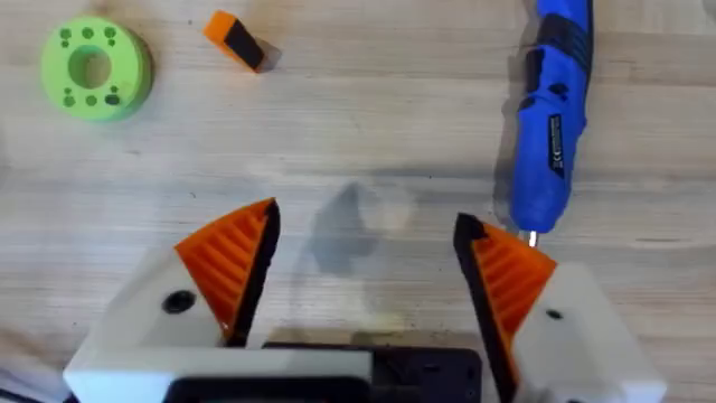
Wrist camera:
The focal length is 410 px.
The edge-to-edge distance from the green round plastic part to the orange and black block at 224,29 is 82 mm.
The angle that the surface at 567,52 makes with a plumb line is 81 deg.
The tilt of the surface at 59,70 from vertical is 89 deg.
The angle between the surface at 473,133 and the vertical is 90 deg.
